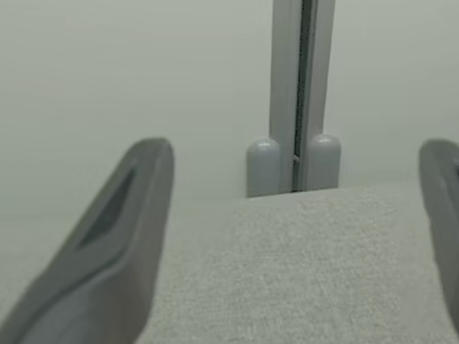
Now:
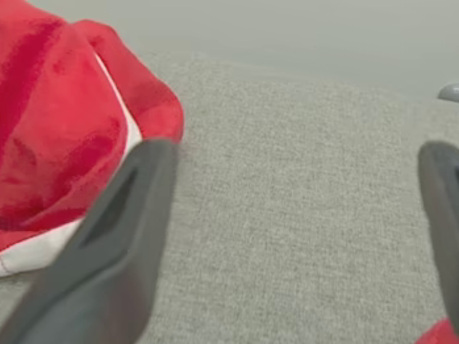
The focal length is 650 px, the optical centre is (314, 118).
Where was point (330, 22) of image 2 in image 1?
[106, 115]
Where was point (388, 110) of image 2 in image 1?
hidden
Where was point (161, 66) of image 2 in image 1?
out of view
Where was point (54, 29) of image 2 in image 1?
out of view
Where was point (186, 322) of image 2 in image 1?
out of view
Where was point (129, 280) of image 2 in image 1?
on the gripper
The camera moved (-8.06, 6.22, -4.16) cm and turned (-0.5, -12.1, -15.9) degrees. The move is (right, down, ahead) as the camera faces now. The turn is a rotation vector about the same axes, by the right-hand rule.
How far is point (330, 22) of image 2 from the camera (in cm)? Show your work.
Same point in image 1: (106, 115)
Lens distortion: small
Corrected for the turn = (106, 115) rotated by (0.5, 12.1, 15.9) degrees = (257, 74)
Shift in x = 257 - 330 = -73 px
Pixels from centre = 257 - 314 = -57 px
Depth = (focal length * move right - pixels from centre * move ahead) / shift = (650 * (-8.06) - (-57) * (-4.16)) / (-73) = (-5239 - 237.12) / (-73) = -5476.12 / (-73) = 75.0 cm
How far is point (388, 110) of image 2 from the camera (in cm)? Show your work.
Same point in image 1: hidden, so can't triangulate
Estimated depth: about 41.0 cm
